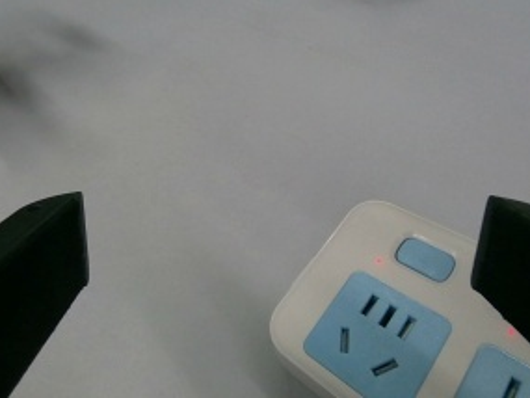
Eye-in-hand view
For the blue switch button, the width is 1 centimetre.
